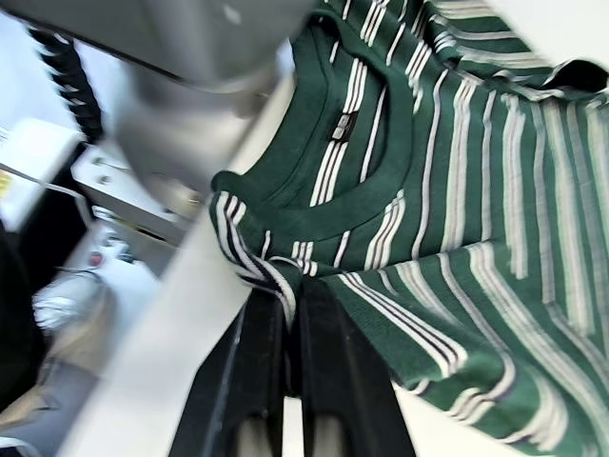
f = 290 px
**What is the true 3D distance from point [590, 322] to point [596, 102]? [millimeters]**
184

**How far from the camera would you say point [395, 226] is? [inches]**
6.7

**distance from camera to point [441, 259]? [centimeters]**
17.1

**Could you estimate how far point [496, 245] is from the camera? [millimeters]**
186

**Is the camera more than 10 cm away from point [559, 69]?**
Yes

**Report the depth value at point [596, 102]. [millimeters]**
231

